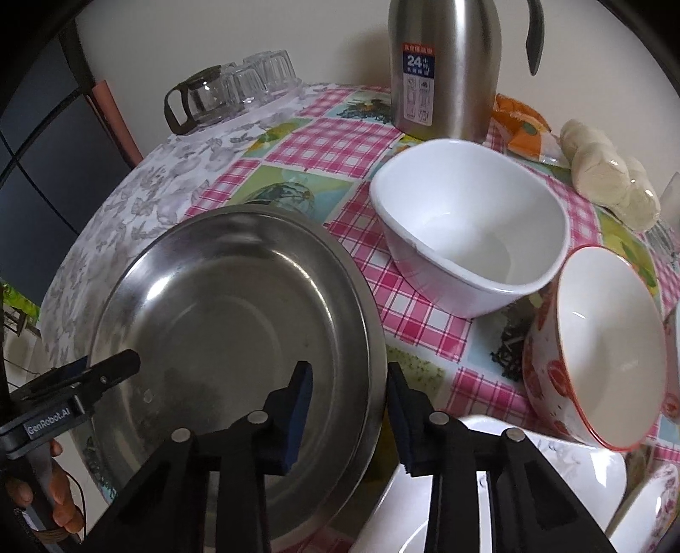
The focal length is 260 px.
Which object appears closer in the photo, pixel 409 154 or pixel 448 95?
pixel 409 154

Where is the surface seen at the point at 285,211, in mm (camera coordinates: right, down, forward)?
(-40, -60, 166)

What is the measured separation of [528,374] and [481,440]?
2.85 inches

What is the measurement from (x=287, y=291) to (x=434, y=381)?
0.108 meters

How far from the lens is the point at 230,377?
0.152 metres

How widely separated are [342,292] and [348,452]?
0.084 meters

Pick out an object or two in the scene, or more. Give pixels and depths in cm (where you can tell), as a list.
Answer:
- large stainless steel basin [230,323]: 16.9 cm
- glass coffee pot [196,102]
- crowded worktop [323,145]: 25.5 cm
- squarish white bowl [472,230]: 17.8 cm
- orange packet [523,128]: 19.3 cm
- white plate [565,472]

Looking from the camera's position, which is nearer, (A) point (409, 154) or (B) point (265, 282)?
(A) point (409, 154)

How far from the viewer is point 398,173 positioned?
13.8 cm

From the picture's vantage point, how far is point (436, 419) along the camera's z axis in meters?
0.075

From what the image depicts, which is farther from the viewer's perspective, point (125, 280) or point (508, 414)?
point (125, 280)

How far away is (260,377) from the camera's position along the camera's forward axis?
0.492 feet

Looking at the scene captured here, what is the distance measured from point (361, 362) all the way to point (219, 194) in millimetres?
234

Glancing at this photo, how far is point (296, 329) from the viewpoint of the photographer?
0.161m

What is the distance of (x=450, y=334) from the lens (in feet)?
0.491

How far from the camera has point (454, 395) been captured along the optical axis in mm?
133

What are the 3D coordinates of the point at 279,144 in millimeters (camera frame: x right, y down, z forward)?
(-79, -189, 270)

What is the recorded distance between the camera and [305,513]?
87 millimetres
